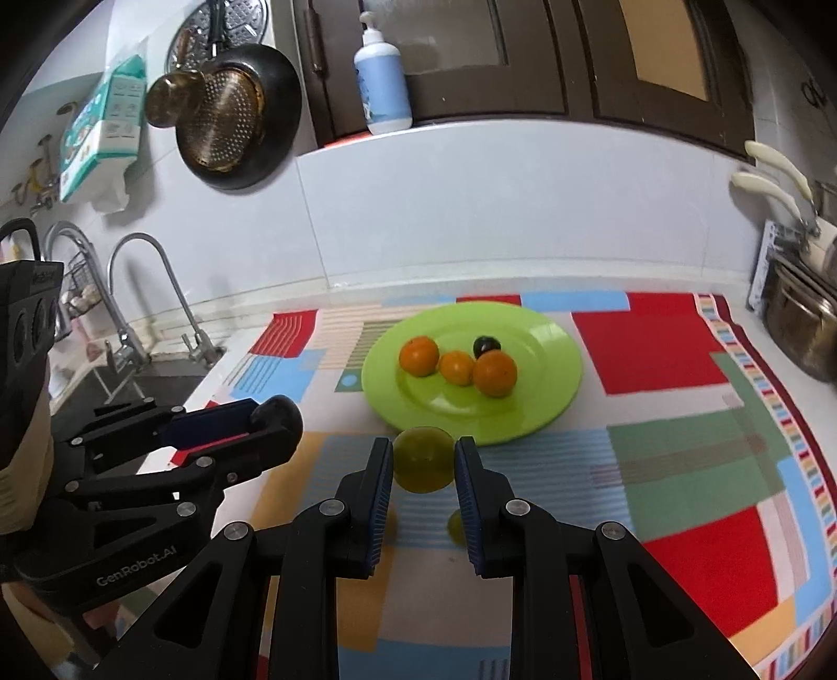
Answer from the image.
Question: If the camera focused exactly on the yellow-green fruit at <422, 452>, would the orange at <495, 369> be blurred because it lies in front of the focus or behind the focus?
Answer: behind the focus

Question: For the yellow-green fruit at <422, 452> and the orange at <495, 369> to be equally far from the camera by moving only the yellow-green fruit at <422, 452>, should the yellow-green fruit at <422, 452> go away from the camera or toward the camera?
Answer: away from the camera

